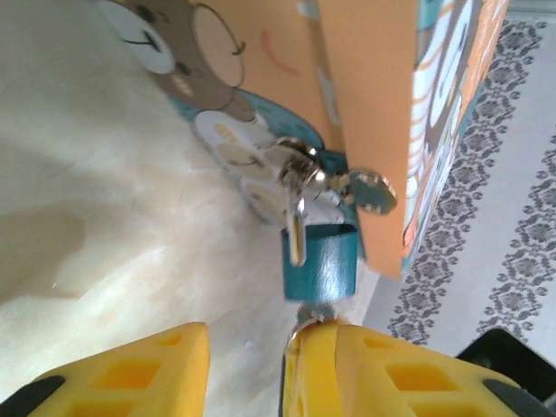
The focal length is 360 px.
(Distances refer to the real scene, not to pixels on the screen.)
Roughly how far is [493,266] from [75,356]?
65.1 centimetres

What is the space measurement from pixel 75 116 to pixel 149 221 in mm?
41

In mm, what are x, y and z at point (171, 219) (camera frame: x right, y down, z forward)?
(-37, 4, 123)

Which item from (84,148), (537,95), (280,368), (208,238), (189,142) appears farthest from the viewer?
(537,95)

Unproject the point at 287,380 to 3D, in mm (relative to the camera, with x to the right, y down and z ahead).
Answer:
(4, 66, 136)

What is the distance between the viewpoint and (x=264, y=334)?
0.234 m

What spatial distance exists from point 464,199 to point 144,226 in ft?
2.069

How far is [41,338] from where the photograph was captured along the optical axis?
9.4 centimetres

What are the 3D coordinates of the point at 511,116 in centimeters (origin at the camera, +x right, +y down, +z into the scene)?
(39.4, -15.5, 60.5)

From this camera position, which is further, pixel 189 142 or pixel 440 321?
pixel 440 321

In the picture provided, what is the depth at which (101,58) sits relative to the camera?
3.33 inches

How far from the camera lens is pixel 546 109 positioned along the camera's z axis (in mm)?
586

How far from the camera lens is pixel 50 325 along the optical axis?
0.310ft

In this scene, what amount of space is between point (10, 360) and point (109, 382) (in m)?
0.041

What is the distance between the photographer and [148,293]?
125mm

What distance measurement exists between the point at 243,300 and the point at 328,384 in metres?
0.085

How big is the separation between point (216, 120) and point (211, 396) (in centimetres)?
16.1

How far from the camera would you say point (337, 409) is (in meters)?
0.111

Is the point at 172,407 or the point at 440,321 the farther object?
the point at 440,321

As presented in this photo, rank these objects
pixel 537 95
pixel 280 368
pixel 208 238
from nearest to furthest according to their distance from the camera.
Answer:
1. pixel 208 238
2. pixel 280 368
3. pixel 537 95

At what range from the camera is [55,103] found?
79mm

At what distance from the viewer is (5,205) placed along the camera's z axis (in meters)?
0.076

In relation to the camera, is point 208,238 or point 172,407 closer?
point 172,407
